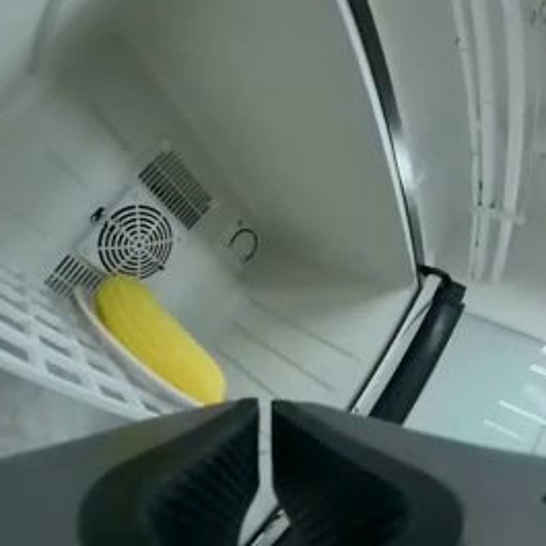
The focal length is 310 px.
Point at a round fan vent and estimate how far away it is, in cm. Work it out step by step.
Pixel: (134, 240)
Endpoints: (97, 241), (172, 241)
Apparent span = 172 − 97 = 75 px
Actual span ≈ 7.8 cm
Depth = focal length × actual span / apparent span = 310 × 7.8 / 75 = 32.2 cm
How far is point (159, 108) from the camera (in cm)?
28.9
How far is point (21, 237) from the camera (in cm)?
23.3
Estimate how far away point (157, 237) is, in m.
0.32
